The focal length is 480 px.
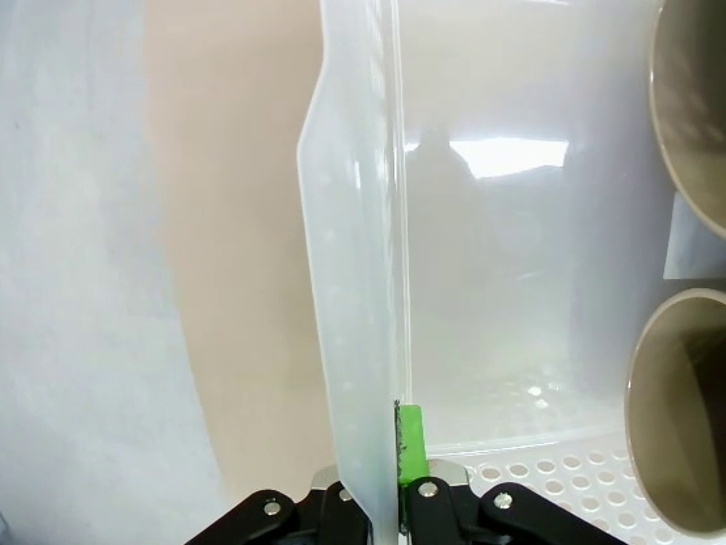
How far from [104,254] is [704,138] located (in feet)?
4.053

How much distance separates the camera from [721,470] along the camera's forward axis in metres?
0.130

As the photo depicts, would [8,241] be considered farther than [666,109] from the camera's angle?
Yes

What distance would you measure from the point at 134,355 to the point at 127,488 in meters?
0.597

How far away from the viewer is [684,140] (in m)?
0.144

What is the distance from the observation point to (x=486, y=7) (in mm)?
161

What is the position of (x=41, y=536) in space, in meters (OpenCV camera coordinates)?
(-1.563, 1.246, 1.657)

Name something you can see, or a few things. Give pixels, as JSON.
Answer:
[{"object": "thin basket wall", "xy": [363, 301]}]

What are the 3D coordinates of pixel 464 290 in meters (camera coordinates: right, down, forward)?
(0.042, 0.007, 0.193)

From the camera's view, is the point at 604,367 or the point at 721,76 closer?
the point at 721,76

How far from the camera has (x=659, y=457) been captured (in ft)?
0.489

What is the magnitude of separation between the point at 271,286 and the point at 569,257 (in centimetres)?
13.8

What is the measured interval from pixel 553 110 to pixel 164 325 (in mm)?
1154

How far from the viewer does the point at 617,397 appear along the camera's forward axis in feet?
0.671

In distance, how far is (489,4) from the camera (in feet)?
0.527

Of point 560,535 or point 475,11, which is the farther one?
point 475,11

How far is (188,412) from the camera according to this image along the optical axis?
124.0 cm

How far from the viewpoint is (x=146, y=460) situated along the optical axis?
133.7 centimetres
